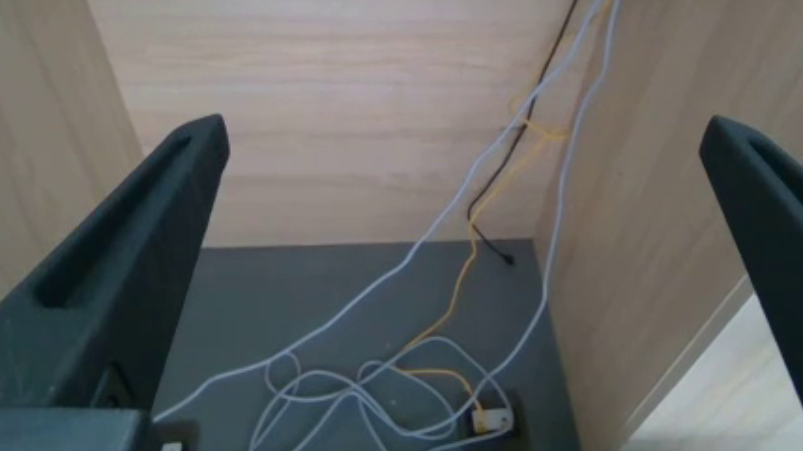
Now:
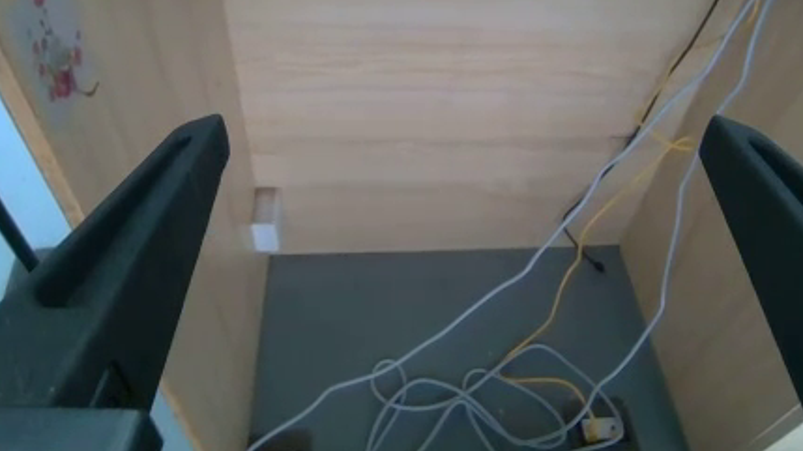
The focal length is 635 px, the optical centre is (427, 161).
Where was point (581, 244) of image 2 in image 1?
[486, 237]
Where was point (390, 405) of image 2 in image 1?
[280, 396]
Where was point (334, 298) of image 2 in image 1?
[237, 289]
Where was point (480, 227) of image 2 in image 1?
[386, 219]
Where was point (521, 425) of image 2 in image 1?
[409, 416]
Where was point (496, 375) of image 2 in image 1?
[391, 366]
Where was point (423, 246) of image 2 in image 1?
[333, 238]
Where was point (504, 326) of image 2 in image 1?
[405, 318]
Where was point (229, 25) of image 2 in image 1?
[93, 16]
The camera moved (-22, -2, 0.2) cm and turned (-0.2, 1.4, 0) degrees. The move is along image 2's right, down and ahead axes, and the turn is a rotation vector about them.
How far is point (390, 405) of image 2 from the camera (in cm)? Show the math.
Match in image 1: (280, 396)
Lens distortion: small
Without the rotation = (280, 396) rotated by (0.2, -1.4, 0) degrees = (264, 395)
Shift in x = 264 − 390 = -126 px
Pixels from centre = 264 − 427 = -163 px
Depth = (focal length × move right − pixels from centre × move ahead) ÷ shift = (635 × (-22) − (-163) × 0.2) ÷ (-126) = (-13970 − (-32.6)) ÷ (-126) = -13937.4 ÷ (-126) = 110.6 cm
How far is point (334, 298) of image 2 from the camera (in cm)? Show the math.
Match in image 1: (237, 289)
Lens distortion: small
Without the rotation = (237, 289) rotated by (0.2, -1.4, 0) degrees = (220, 288)
Shift in x = 220 − 334 = -114 px
Pixels from centre = 220 − 427 = -207 px
Depth = (focal length × move right − pixels from centre × move ahead) ÷ shift = (635 × (-22) − (-207) × 0.2) ÷ (-114) = (-13970 − (-41.4)) ÷ (-114) = -13928.6 ÷ (-114) = 122.2 cm
